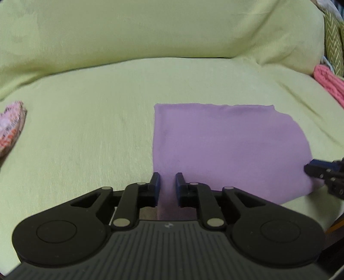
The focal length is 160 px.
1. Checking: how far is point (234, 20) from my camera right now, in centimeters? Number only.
43.1
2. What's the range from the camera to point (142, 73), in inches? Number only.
16.3
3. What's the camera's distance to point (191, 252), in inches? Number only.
1.8
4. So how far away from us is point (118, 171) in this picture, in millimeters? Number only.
203
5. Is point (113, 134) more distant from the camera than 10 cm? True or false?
true
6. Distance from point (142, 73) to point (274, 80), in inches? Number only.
17.4
